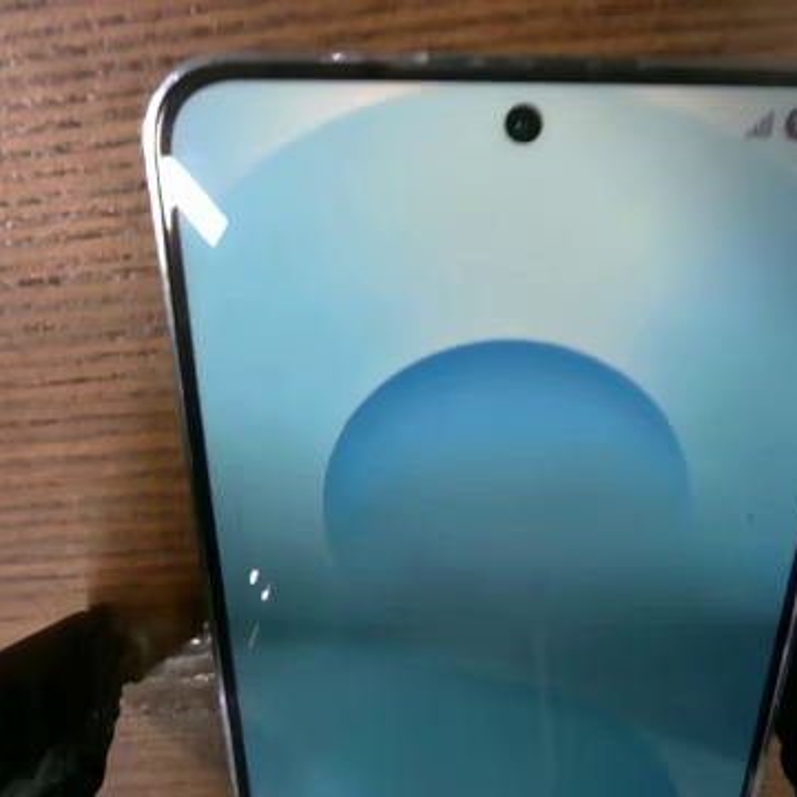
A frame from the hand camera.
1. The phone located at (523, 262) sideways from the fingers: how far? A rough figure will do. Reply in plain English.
The TCP must translate sideways to align with the phone, by 8mm right.
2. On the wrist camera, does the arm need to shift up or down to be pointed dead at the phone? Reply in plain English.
In the gripper's camera frame, the direction toward the phone is up.
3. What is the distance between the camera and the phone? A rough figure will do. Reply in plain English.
The camera is separated from the phone by 71mm.
